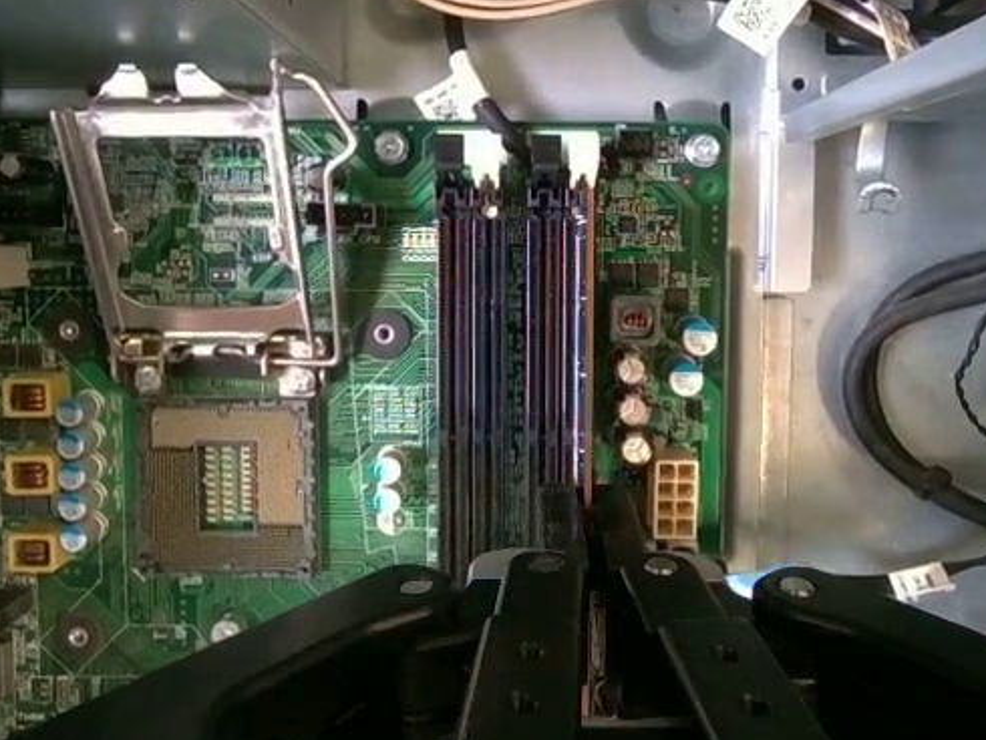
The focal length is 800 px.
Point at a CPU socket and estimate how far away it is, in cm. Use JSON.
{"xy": [222, 485], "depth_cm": 18.8}
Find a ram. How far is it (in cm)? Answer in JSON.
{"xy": [586, 354], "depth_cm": 17.2}
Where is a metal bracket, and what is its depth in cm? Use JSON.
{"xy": [982, 53], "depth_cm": 10.4}
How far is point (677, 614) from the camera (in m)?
0.103
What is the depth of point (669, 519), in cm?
18.0
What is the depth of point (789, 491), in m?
0.204
